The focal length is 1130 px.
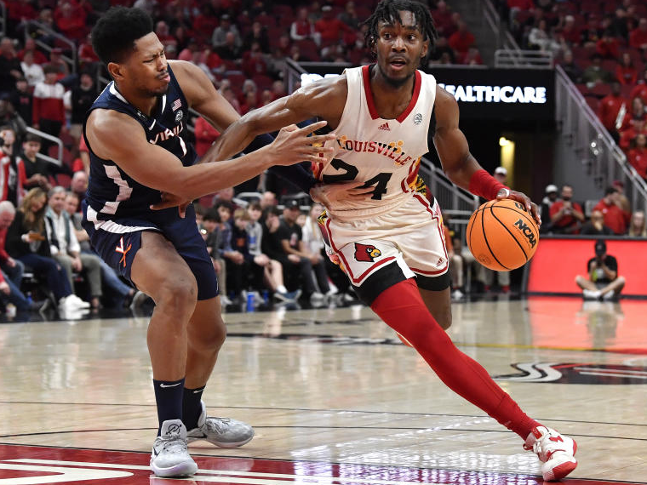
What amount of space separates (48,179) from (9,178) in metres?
1.93

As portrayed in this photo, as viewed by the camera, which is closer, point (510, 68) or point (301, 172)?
point (301, 172)

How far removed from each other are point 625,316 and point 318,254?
15.6 ft

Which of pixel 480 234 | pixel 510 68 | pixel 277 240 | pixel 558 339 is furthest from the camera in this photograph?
pixel 510 68

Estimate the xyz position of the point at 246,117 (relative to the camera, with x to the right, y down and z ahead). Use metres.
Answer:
(-0.33, -0.54, 4.92)

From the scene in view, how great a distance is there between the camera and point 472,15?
24.7 m

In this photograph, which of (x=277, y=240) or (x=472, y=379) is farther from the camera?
(x=277, y=240)

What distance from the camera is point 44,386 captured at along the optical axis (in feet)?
22.4

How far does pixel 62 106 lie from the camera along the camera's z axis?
16771mm

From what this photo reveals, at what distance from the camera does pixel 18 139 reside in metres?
14.9

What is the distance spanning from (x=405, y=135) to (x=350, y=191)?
35 centimetres

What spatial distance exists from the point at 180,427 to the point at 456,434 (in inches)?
56.1

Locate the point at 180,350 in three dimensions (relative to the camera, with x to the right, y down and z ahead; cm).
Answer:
(-57, 43, 457)

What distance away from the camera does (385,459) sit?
465 cm

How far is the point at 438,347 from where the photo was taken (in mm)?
4626

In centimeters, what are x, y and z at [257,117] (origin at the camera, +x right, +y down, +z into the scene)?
(-29, -54, 492)

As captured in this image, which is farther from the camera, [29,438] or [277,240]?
[277,240]

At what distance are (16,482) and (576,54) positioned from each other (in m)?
21.3

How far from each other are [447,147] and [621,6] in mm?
21321

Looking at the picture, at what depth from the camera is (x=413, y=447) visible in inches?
194

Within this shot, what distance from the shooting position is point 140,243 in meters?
4.67

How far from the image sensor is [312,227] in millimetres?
16686

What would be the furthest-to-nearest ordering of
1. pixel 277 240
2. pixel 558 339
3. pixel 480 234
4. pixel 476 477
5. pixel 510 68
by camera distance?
pixel 510 68 → pixel 277 240 → pixel 558 339 → pixel 480 234 → pixel 476 477
